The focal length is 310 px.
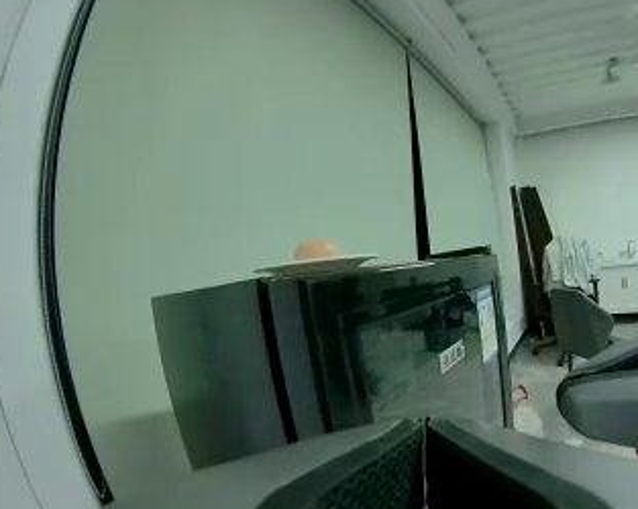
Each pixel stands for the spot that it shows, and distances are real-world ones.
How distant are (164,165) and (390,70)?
1.572m

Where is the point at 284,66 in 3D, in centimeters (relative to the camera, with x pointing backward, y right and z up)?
(-120.1, -17.7, 75.9)

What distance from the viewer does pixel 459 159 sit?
2484 mm

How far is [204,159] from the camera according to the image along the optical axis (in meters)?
0.955

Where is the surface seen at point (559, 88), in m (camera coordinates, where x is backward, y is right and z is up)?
(-2.714, 2.737, 2.131)

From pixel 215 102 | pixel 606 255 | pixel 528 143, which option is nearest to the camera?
pixel 215 102

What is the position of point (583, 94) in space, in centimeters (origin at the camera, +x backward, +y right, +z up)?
(-270.6, 318.1, 217.6)

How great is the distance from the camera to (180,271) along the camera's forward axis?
871mm

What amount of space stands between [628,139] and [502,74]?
221.4cm

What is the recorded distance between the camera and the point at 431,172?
2031 mm

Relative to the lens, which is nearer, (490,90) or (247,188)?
(247,188)

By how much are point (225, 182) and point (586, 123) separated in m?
4.724

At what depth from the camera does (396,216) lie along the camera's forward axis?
170.2 cm

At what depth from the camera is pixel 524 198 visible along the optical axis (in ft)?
9.998

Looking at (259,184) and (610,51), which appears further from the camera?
(610,51)

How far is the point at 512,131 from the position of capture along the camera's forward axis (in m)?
3.595

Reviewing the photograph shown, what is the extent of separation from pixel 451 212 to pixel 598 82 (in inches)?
111.42

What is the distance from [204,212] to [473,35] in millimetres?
2727

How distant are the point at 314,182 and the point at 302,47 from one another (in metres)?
0.621

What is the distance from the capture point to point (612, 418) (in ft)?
0.250

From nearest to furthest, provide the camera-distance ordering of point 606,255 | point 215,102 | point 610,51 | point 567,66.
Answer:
point 215,102 < point 610,51 < point 567,66 < point 606,255

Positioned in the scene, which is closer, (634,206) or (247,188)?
(247,188)

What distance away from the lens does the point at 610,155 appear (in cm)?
284.7
